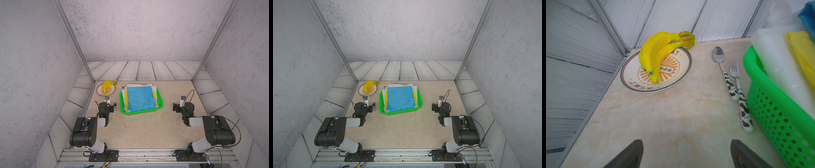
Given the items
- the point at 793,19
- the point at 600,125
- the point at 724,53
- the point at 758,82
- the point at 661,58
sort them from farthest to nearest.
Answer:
the point at 724,53 > the point at 661,58 > the point at 600,125 > the point at 793,19 > the point at 758,82

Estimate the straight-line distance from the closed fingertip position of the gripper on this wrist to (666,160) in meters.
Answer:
0.077

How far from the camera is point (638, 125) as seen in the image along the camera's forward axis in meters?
0.183

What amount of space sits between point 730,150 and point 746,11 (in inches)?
16.37

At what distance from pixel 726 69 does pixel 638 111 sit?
238mm

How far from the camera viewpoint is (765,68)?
0.428 ft

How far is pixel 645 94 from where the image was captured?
8.94 inches

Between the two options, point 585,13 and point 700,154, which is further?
point 585,13

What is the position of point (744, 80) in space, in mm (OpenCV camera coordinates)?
(144, -19, 226)

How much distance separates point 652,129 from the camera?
0.576 feet

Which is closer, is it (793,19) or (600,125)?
(793,19)

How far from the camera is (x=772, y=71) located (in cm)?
12.3

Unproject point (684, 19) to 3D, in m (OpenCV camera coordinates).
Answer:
(0.001, -0.228, 0.330)

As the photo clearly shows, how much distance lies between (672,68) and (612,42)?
262 mm

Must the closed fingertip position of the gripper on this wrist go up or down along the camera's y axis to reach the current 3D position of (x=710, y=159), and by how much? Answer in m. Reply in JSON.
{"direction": "down", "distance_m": 0.048}

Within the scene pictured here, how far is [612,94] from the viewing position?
239 mm

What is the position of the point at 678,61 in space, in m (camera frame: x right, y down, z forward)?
(-0.016, -0.076, 0.279)

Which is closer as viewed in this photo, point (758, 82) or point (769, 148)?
point (758, 82)

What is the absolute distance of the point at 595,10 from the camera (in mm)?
286

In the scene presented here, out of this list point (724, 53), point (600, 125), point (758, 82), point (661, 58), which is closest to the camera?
point (758, 82)

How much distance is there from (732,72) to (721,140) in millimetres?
157

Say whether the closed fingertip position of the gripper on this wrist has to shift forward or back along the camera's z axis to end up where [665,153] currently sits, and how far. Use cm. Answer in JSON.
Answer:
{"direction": "forward", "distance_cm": 5.6}

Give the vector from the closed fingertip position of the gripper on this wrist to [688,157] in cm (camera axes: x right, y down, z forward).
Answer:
(0.7, 4.8, 5.0)

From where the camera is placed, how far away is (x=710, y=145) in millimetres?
153

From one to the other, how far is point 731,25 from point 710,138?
37.6 cm

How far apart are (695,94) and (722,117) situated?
0.069 metres

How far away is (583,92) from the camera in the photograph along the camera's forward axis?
258mm
